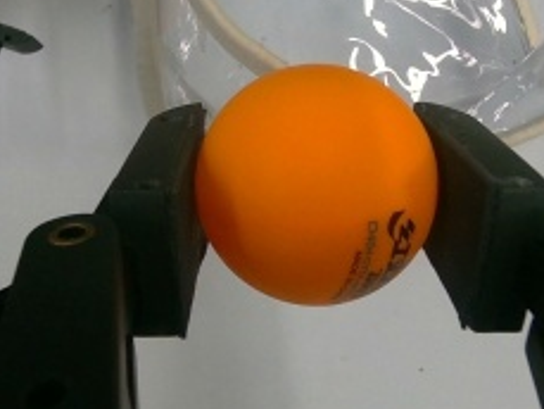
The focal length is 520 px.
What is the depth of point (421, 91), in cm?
33.2
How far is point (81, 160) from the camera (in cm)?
34.1
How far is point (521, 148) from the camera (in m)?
0.321
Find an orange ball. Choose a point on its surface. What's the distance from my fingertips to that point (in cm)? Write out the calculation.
Where the fingertips would meet: at (313, 186), depth: about 11.2 cm
Orange ball: at (317, 184), depth: about 8.3 cm
Ahead = object depth - fingertip depth = 8.3 - 11.2 = -2.9 cm
Right of the fingertips: about -0.2 cm
Down from the fingertips: about -0.2 cm
Straight-line distance = sqrt(ahead^2 + right^2 + down^2) = sqrt((-2.9)^2 + (-0.2)^2 + (-0.2)^2) = 2.9 cm
